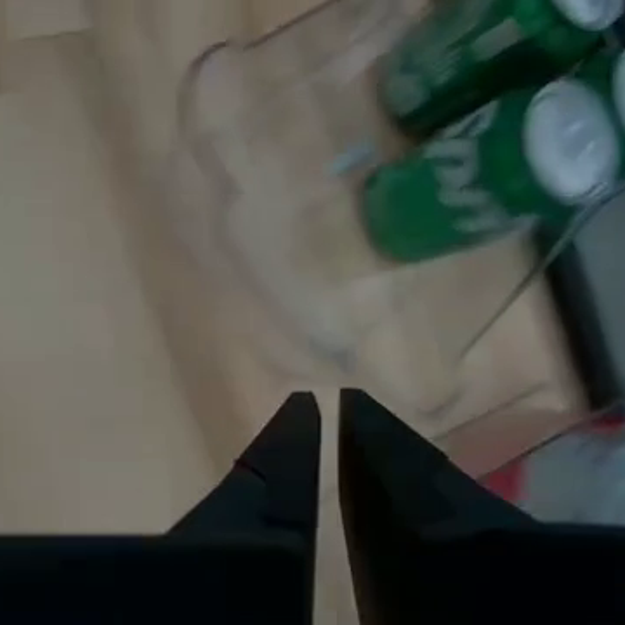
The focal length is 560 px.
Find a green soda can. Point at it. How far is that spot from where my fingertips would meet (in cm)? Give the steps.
Where the fingertips would meet: pixel (311, 411), depth ≈ 10.9 cm
Green soda can: pixel (521, 164), depth ≈ 23.4 cm
Ahead = object depth - fingertip depth = 23.4 - 10.9 = 12.5 cm
Right of the fingertips ≈ 10.0 cm
Down from the fingertips ≈ -8.2 cm
Distance = √(ahead² + right² + down²) = √(12.5² + 10.0² + (-8.2)²) = 18.0 cm
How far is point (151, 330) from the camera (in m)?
0.291
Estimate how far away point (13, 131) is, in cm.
27.3
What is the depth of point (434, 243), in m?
0.304
